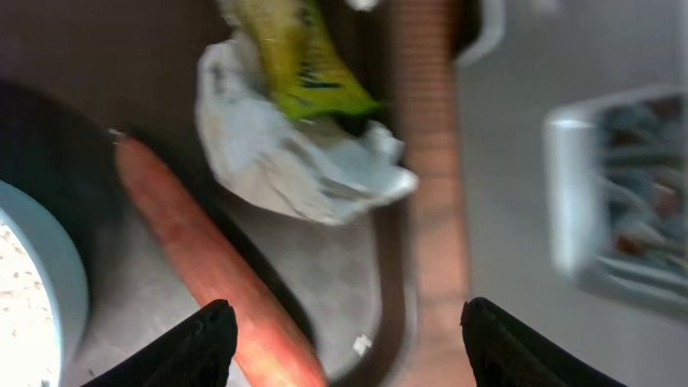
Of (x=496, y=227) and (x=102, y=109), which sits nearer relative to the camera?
(x=102, y=109)

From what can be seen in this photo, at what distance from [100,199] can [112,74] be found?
0.049 meters

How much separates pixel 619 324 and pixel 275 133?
4.89 inches

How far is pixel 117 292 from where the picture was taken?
0.140 meters

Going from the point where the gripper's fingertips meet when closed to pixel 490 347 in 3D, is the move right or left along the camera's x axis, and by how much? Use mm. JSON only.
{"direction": "right", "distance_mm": 34}

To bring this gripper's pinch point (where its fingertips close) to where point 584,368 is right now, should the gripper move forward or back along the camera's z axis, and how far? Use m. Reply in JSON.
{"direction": "back", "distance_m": 0.036}

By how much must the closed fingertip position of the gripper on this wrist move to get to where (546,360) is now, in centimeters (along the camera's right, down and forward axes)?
(3.6, -0.4, -3.4)

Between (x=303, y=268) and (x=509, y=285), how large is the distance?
92mm

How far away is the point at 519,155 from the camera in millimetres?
140

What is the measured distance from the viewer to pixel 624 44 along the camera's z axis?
0.099m

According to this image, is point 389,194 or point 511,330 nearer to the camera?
point 511,330

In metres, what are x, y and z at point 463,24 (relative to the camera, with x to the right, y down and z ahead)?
(0.060, -0.087, 0.176)

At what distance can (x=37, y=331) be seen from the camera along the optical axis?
0.120 metres

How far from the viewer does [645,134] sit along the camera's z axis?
3.97 inches

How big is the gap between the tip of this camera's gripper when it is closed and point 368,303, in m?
0.076

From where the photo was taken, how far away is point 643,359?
10.4cm

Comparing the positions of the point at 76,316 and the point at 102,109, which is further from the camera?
the point at 102,109

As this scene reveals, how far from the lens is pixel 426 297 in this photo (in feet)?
0.587

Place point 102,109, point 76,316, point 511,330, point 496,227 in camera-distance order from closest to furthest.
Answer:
point 511,330 < point 76,316 < point 102,109 < point 496,227

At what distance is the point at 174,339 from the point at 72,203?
0.330 feet

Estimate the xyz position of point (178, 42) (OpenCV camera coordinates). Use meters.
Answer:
(-0.069, -0.062, 0.142)

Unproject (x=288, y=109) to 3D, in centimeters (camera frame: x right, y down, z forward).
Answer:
(-1.8, -2.7, 11.0)

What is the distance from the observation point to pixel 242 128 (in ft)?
0.353

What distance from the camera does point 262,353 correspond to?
12.9 centimetres

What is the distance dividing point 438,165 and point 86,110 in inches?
6.09

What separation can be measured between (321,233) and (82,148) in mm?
102

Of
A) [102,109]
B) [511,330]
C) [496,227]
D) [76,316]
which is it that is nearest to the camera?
[511,330]
